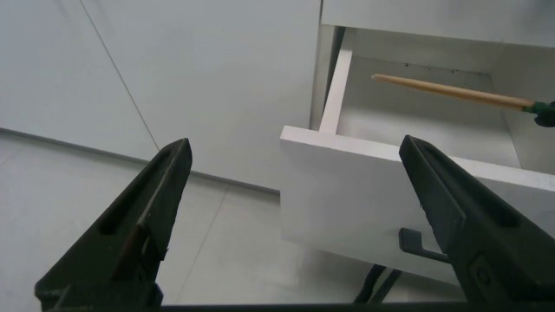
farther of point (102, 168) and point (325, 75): point (102, 168)
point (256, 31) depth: 37.0 centimetres
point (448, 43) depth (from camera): 51.4 centimetres
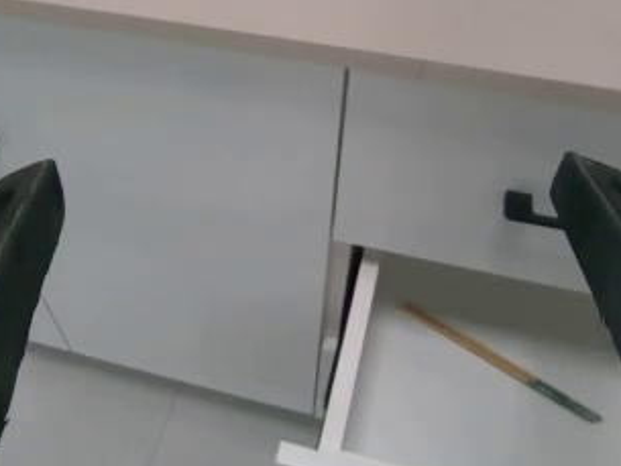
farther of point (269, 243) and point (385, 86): point (269, 243)
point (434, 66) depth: 40.1 centimetres
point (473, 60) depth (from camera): 39.9 centimetres
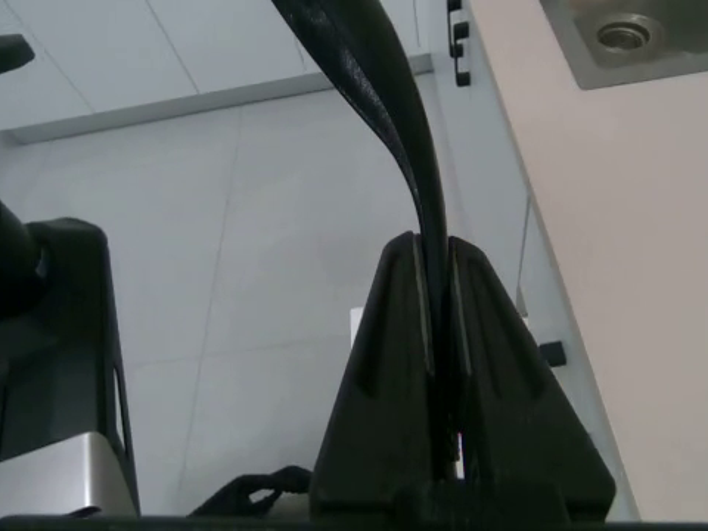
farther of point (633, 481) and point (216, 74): point (216, 74)
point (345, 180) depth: 137.8 centimetres
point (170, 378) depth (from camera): 119.0 centimetres
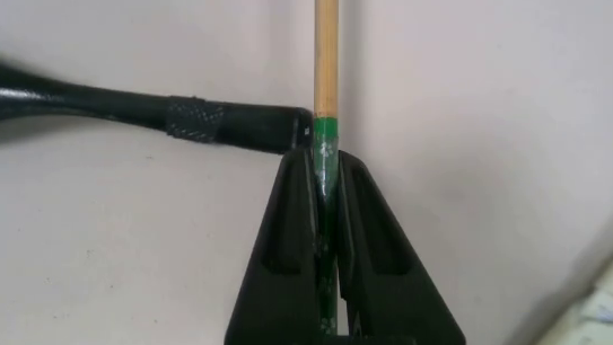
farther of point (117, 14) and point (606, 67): point (606, 67)
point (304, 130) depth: 13.2 centimetres
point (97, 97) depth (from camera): 12.4 centimetres
